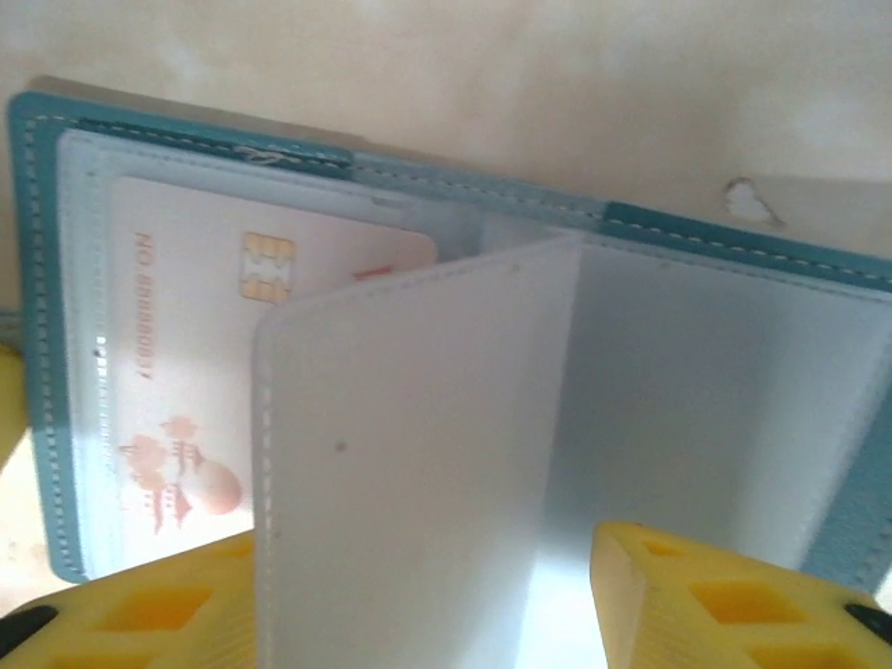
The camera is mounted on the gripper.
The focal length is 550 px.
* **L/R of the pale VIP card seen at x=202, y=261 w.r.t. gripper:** Left
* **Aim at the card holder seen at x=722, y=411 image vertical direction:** Up
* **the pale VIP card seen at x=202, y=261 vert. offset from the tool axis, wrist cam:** Up: 2 inches
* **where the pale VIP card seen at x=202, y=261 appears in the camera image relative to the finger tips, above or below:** Above
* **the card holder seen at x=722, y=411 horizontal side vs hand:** Right
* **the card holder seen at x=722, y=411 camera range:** 4 inches
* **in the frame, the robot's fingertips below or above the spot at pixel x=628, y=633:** Above
